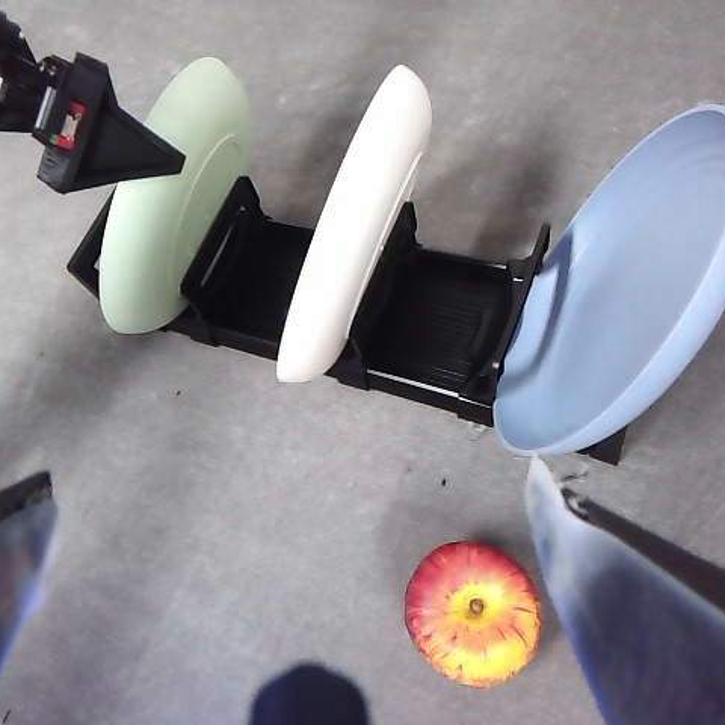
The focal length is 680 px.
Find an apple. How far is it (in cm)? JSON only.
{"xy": [473, 612], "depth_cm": 34.4}
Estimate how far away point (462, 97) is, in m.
0.581
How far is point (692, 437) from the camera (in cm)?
40.8
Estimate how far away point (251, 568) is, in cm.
45.0
